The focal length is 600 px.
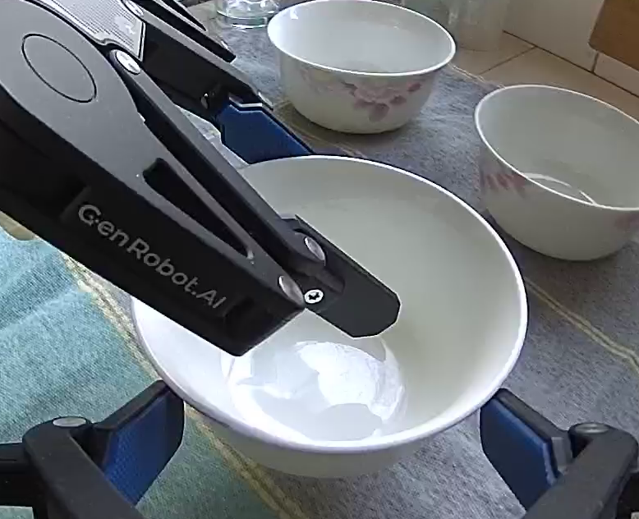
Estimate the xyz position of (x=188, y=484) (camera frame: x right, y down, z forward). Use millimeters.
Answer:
(-47, 80, 204)

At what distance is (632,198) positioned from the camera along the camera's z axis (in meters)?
0.29

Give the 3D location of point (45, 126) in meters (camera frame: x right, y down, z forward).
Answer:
(-0.042, -0.020, 0.085)

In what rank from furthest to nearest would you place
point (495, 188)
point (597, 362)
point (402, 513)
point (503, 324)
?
point (495, 188), point (597, 362), point (402, 513), point (503, 324)

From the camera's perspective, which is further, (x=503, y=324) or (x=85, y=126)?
(x=503, y=324)

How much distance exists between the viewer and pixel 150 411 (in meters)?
0.12

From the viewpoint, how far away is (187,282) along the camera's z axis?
107 millimetres

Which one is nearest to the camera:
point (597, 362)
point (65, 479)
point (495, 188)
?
point (65, 479)

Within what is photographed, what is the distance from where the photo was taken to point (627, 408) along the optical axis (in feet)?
0.77

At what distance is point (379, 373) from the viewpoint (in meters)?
0.18

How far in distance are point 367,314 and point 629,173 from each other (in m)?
0.22

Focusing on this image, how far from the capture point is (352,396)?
0.17 metres

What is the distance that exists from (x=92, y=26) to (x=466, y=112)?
0.994ft

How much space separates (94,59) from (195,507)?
0.15 m

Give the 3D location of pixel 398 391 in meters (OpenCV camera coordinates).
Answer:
(0.023, 0.038, 0.172)

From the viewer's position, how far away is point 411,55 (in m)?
0.38

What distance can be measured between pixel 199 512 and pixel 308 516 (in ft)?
0.12

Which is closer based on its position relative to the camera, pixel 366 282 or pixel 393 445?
pixel 393 445

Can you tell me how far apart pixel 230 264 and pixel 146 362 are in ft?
0.49

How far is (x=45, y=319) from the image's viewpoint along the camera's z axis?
24.7cm

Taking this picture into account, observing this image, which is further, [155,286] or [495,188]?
[495,188]

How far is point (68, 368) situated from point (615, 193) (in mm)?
287

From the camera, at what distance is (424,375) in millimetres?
170
